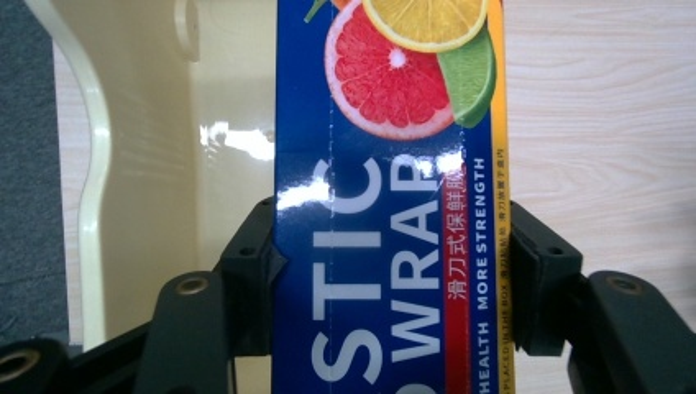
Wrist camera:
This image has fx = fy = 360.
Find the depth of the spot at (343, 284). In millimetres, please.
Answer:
About 77 millimetres.
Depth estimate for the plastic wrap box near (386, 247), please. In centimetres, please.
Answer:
About 7.8 centimetres.
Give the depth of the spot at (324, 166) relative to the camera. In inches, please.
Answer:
About 3.2 inches.
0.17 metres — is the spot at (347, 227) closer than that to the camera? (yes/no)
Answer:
Yes.
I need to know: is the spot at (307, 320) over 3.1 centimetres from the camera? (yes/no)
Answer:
Yes.
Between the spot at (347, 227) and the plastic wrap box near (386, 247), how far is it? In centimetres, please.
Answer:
About 1.0 centimetres.
